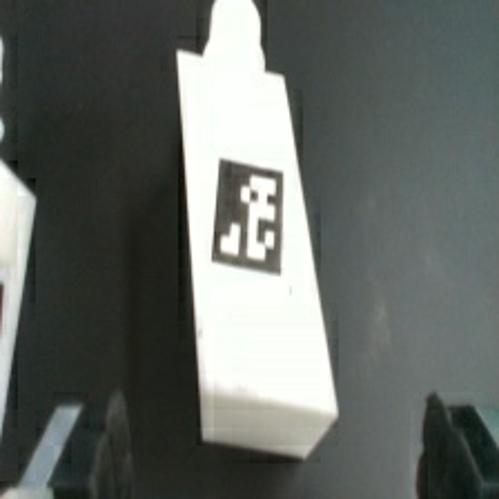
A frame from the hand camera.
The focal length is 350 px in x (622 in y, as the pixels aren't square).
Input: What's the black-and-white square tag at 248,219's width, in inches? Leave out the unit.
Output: 0.7
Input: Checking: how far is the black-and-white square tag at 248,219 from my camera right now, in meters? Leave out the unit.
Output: 0.101
